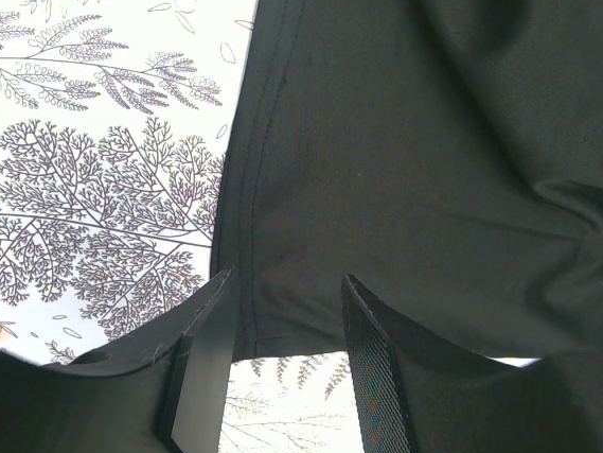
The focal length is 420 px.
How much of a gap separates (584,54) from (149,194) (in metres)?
0.22

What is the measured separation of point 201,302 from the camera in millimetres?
109

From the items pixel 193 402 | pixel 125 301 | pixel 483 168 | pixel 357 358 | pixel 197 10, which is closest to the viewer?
pixel 193 402

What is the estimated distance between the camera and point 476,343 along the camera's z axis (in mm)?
245

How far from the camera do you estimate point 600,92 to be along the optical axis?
21.2 cm

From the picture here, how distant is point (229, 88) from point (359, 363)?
0.12 metres

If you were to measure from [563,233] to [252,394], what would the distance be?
191 mm

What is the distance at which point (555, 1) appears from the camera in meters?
0.19

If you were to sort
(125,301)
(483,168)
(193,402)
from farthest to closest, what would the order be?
(483,168), (125,301), (193,402)

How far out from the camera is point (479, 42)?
190mm

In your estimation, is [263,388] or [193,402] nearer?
[193,402]

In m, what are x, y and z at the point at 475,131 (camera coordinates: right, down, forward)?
(0.084, -0.046, 0.204)

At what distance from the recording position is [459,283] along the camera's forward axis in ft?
0.75

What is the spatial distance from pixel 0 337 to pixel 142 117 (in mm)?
120

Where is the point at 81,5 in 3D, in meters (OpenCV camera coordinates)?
(-0.084, -0.083, 0.155)

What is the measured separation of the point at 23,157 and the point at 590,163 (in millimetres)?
266

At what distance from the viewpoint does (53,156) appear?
0.548ft

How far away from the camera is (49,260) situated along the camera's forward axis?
17.8 centimetres

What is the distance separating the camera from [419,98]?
19.4 cm

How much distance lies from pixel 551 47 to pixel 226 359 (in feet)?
0.66

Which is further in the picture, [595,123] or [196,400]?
[595,123]

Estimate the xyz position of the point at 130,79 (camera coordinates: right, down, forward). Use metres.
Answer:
(-0.069, -0.059, 0.165)

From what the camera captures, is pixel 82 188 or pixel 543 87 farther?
pixel 543 87
